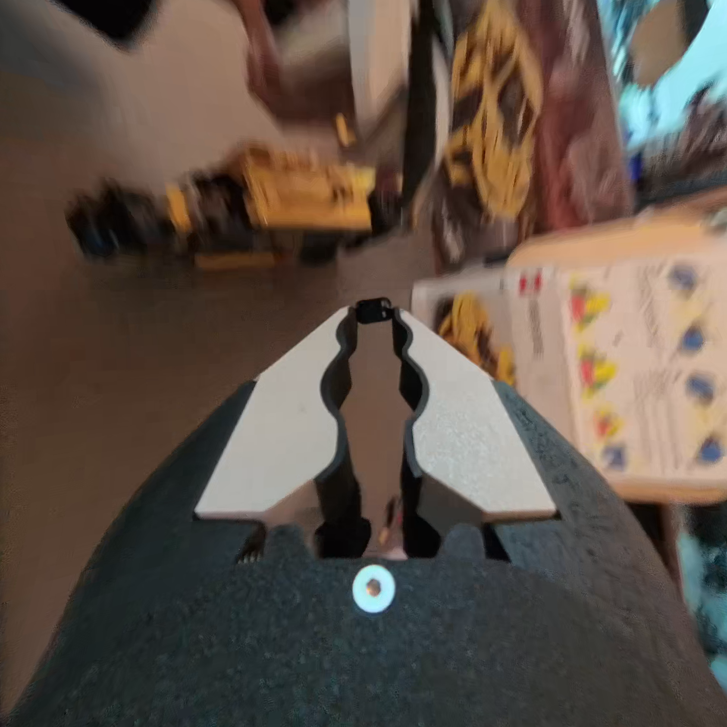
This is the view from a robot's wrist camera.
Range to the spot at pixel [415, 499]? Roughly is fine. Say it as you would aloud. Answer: seven centimetres
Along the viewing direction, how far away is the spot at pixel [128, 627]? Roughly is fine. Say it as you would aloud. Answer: five centimetres
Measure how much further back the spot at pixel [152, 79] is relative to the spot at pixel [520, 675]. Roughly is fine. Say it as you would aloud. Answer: twenty-five centimetres
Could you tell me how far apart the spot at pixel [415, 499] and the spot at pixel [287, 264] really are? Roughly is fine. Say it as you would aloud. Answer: thirty-three centimetres
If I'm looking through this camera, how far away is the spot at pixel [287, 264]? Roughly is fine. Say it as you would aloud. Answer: thirty-seven centimetres
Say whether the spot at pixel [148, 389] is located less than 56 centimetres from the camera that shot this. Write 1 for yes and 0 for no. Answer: 1
